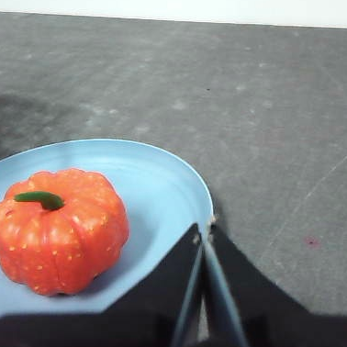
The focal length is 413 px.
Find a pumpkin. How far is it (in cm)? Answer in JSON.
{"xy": [61, 229], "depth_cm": 23.3}
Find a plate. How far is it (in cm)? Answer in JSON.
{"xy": [164, 184], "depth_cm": 34.0}
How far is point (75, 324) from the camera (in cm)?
5.5
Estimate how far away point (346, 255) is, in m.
0.284
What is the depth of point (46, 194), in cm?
23.7
